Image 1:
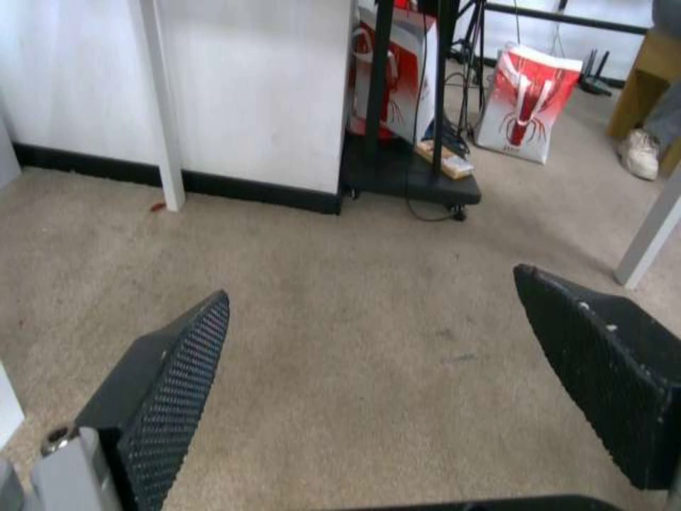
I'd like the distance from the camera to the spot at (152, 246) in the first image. 81.3 centimeters, roughly.
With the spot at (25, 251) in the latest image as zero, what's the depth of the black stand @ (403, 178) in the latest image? Close to 26.1 centimeters.
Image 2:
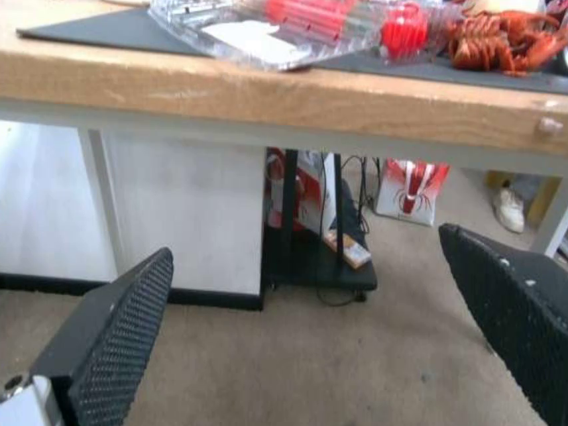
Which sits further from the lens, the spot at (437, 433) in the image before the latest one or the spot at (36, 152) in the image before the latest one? Farther: the spot at (36, 152) in the image before the latest one
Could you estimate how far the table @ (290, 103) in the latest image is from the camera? Maybe 19.1 centimeters.
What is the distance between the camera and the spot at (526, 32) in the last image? Its depth is about 25.8 centimeters.
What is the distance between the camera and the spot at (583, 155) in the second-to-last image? Close to 157.6 centimeters.
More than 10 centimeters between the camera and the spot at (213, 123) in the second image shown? yes
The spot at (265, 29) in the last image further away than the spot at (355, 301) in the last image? no
